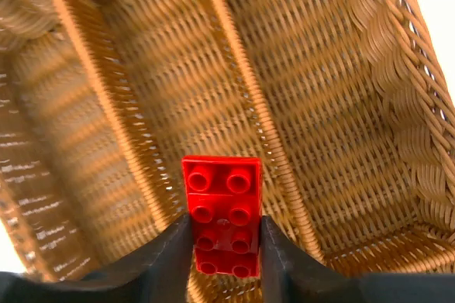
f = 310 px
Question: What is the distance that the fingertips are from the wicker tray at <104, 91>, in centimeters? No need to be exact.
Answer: 12 cm.

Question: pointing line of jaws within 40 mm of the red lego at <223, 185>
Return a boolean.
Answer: True

